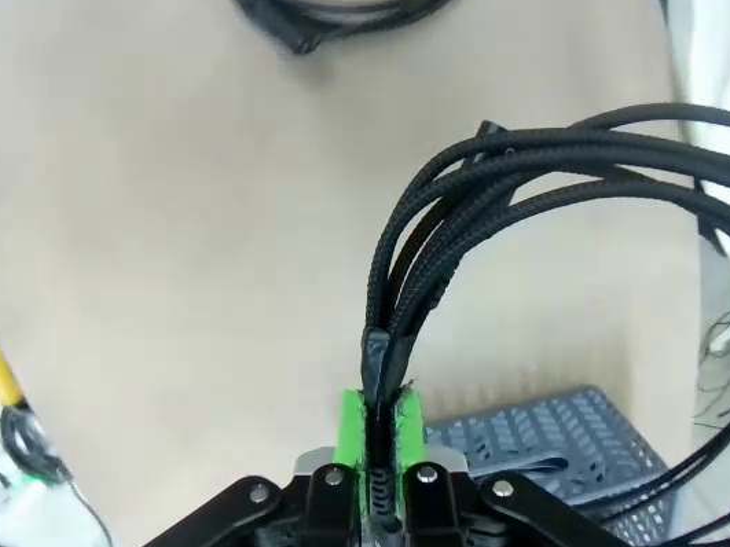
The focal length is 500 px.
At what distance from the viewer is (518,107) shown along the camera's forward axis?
297 mm

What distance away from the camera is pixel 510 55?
0.938 ft

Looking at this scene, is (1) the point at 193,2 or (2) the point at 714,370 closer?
(1) the point at 193,2

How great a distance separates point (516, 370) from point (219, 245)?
0.235m

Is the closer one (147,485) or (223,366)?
(223,366)

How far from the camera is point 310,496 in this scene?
98 millimetres

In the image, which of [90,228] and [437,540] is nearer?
[437,540]

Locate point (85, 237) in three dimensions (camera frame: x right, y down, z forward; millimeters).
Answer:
(-211, -28, 335)

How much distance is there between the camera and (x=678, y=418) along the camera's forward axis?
0.368 metres

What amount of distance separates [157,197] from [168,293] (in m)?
0.071

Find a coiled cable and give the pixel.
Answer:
(524, 150)

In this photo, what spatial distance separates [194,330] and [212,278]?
0.046m

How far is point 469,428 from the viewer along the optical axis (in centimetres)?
34.5

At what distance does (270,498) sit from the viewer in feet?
0.319

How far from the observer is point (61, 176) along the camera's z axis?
1.050 feet

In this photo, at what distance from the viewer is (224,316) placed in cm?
35.0

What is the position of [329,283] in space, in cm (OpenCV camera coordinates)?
(-2.5, 0.7, 33.9)

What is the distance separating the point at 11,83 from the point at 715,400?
1865 mm
